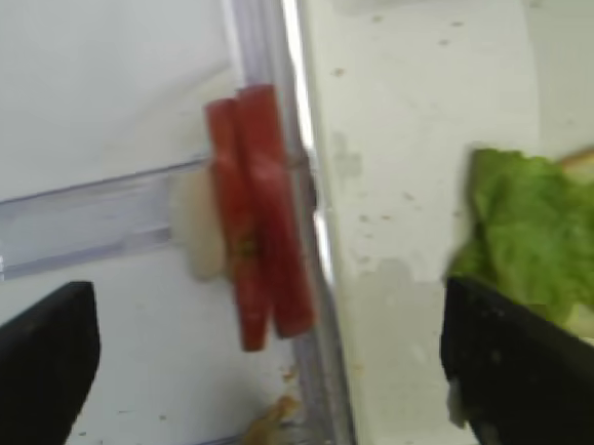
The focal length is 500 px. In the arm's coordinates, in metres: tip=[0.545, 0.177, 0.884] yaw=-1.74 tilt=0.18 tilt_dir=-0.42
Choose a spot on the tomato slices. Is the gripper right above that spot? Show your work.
Tomato slices: pixel (258, 253)
Spot straight below the gripper: (263, 257)
Gap right in the image ~ -0.001 m
Gap up in the image ~ 0.000 m
Image right, in the arm's axes = (cos(yaw), sin(yaw)) = (cos(-1.74), sin(-1.74)) = (-0.168, -0.986)
Image up, in the arm's axes = (-sin(yaw), cos(yaw)) = (0.986, -0.168)
Move = gap right * image right + gap up * image up = -0.001 * (-0.168, -0.986) + 0.000 * (0.986, -0.168) = (0.000, 0.001) m
Target = tip + move = (0.545, 0.177) + (0.000, 0.001) = (0.545, 0.178) m
Distance to move = sqrt(0.000**2 + 0.001**2) = 0.001 m
Lined up (within 0.02 m)? 0.001 < 0.02, so yes
